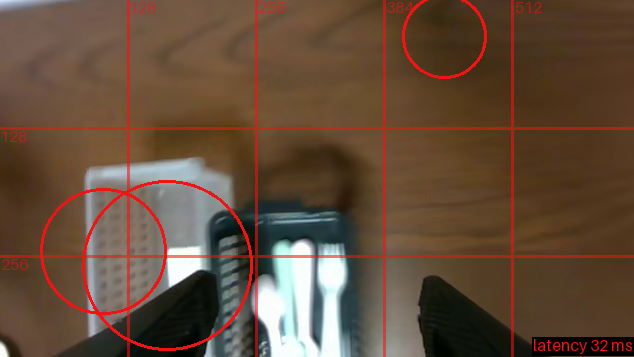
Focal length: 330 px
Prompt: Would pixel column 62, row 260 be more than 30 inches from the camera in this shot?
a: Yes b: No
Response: b

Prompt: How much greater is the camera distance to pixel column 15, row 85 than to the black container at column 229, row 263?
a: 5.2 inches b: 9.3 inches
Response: a

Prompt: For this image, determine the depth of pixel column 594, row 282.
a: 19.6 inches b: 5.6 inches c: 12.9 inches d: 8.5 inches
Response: c

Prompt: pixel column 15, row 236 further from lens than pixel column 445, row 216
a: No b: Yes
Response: b

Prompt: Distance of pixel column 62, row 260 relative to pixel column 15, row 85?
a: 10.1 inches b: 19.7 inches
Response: a

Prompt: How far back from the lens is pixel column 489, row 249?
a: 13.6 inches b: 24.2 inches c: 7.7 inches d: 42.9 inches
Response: a

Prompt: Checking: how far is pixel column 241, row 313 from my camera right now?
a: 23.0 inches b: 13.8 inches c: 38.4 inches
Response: b

